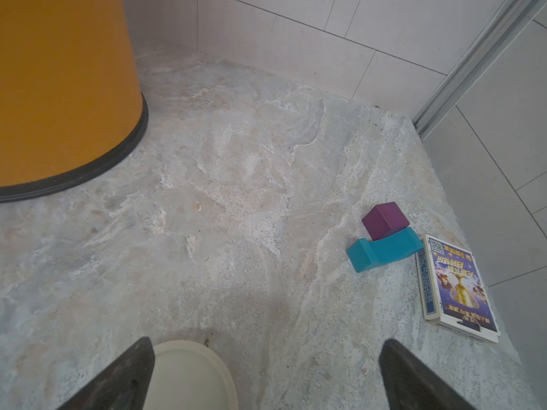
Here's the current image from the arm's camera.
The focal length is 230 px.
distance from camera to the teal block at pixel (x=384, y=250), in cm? Roughly 24.7 centimetres.
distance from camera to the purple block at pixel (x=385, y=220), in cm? Roughly 25.5 centimetres.
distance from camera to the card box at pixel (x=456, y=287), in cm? Roughly 24.1 centimetres.
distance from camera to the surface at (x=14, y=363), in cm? Roughly 13.6 centimetres.
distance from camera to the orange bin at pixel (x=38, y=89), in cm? Roughly 16.6 centimetres.
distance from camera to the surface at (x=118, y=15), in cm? Roughly 21.2 centimetres.
